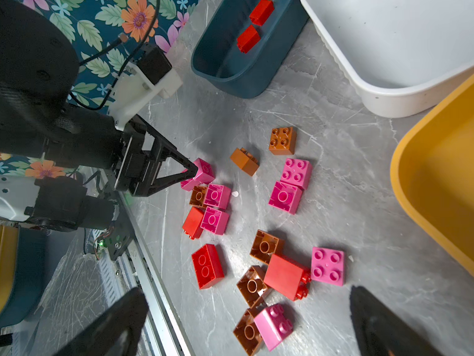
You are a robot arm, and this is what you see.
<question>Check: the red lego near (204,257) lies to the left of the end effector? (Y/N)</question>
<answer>Y</answer>
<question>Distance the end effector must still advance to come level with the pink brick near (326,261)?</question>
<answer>9.9 centimeters</answer>
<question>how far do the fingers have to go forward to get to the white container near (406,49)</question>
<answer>23.3 centimeters</answer>
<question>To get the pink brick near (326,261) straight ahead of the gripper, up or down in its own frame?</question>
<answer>Down</answer>
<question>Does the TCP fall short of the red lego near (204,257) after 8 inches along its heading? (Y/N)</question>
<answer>N</answer>
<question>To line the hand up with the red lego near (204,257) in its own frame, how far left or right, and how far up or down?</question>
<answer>Left by 5.6 centimeters and down by 13.8 centimeters</answer>
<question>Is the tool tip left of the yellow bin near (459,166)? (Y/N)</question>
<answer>Y</answer>
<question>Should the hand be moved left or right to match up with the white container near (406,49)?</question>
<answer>Right</answer>
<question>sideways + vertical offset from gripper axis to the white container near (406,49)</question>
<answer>Right by 19.7 centimeters and up by 10.8 centimeters</answer>
